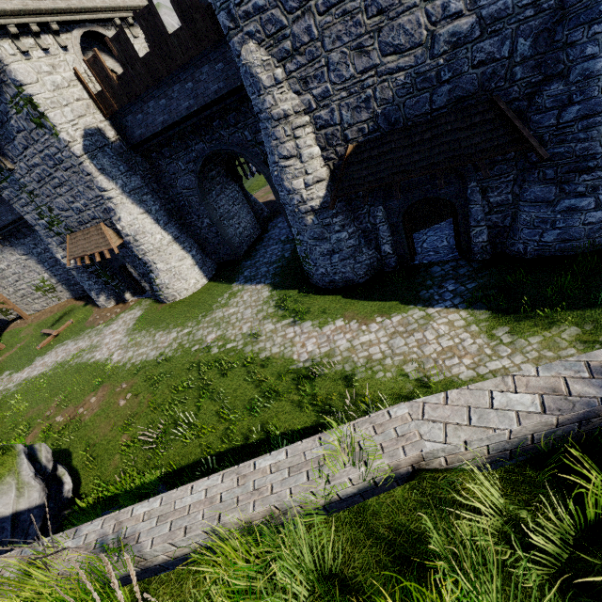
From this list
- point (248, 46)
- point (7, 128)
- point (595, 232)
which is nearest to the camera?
point (595, 232)

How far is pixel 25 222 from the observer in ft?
76.7

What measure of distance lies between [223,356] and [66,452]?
734 cm

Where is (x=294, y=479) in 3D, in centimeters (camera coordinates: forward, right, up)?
(289, -6, -171)

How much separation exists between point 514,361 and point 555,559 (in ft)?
23.6

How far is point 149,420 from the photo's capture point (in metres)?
11.8

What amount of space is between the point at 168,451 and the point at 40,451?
3.75m

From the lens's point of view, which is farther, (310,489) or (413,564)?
(310,489)

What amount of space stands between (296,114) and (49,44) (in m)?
13.4

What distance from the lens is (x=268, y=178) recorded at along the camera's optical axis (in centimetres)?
1570

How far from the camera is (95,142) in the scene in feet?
50.8

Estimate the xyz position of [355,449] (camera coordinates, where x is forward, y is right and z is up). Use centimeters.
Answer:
(265, 48, -131)

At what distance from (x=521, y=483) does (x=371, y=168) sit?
971cm

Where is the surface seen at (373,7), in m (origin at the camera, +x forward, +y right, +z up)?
(7.94, 1.92, 7.76)

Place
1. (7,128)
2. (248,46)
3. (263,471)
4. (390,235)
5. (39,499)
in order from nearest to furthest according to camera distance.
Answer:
1. (263,471)
2. (39,499)
3. (248,46)
4. (390,235)
5. (7,128)

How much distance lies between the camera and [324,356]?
1077cm

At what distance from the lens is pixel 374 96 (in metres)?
9.25

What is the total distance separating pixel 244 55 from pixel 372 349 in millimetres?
10369

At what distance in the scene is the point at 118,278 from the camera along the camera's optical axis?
2225 centimetres

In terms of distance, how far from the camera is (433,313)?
10203 millimetres

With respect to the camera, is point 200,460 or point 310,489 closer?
point 310,489

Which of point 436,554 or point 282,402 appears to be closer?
point 436,554

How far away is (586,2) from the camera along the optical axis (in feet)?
21.7
